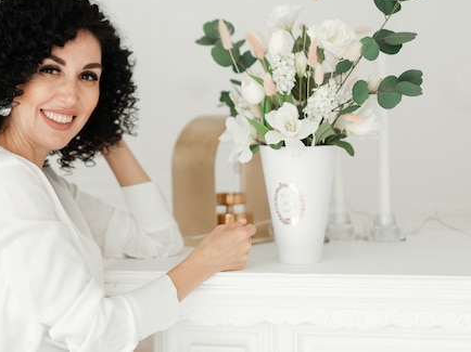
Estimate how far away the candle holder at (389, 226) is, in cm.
193.9
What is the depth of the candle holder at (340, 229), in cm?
201.2
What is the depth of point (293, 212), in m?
1.634
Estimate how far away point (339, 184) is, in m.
2.031
